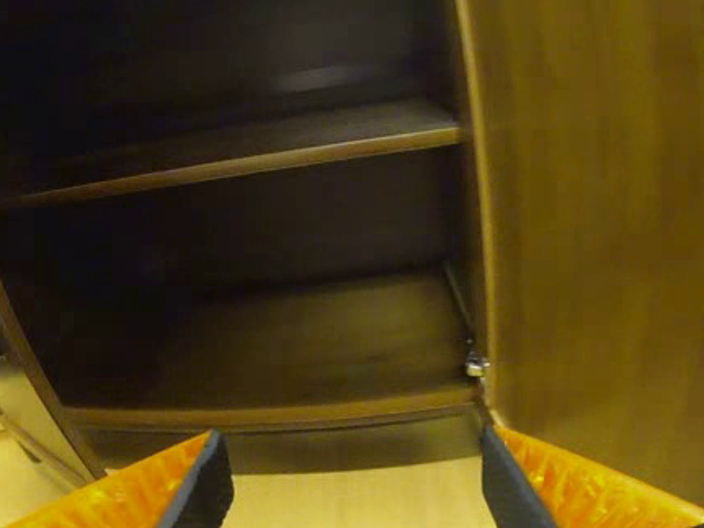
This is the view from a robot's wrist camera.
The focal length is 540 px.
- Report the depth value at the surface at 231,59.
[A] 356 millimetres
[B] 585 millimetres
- B
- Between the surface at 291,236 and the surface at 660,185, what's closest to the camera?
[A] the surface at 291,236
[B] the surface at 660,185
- B
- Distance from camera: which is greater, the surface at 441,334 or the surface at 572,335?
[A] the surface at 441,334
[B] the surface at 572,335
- A
